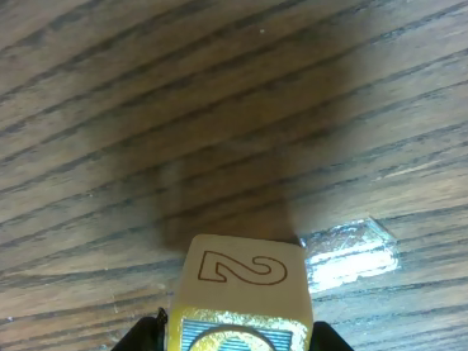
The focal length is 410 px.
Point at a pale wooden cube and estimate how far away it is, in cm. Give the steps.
Pixel: (241, 313)
Edges: (170, 319), (309, 334)
Apparent span = √((309 - 170)² + (334 - 319)²) = 140 px
Actual span ≈ 2.9 cm
Depth = focal length × actual span / apparent span = 410 × 2.9 / 140 = 8.5 cm
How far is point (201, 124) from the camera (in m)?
0.099
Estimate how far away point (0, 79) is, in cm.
9.7
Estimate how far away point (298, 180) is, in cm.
10.4
